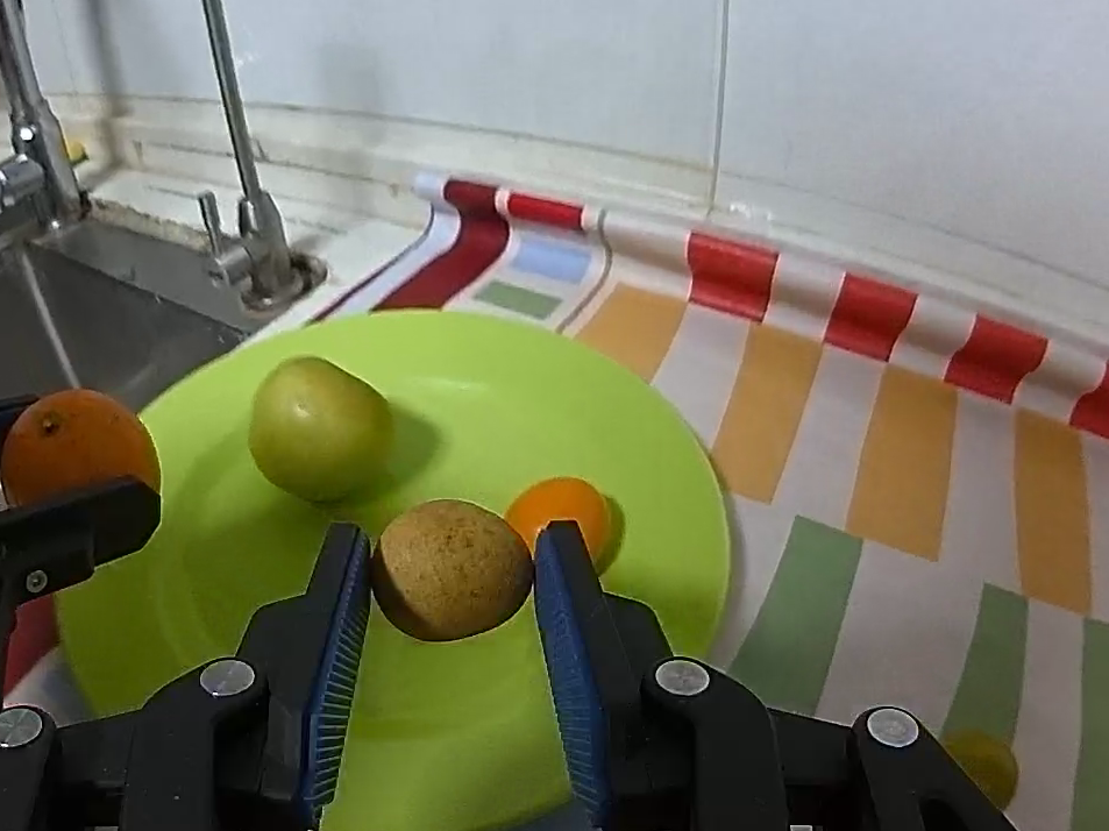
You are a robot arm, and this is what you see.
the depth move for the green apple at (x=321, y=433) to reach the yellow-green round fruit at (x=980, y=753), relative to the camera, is closer
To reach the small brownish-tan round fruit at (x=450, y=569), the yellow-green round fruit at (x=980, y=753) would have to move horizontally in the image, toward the left.
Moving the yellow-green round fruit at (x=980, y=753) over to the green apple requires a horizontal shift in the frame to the left.
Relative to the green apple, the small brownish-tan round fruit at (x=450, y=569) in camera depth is closer.
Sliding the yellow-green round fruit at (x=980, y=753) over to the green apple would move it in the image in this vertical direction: up.
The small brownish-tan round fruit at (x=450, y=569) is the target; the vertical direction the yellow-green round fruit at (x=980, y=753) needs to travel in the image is up.
